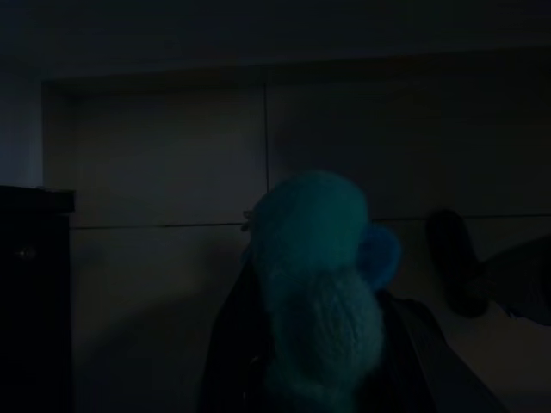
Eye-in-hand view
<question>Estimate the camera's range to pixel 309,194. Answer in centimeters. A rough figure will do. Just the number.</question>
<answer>8</answer>
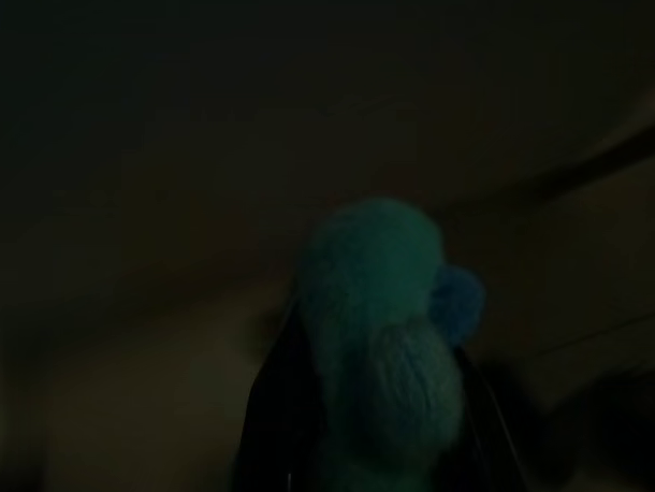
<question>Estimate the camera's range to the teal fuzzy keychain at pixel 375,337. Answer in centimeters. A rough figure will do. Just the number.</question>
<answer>7</answer>
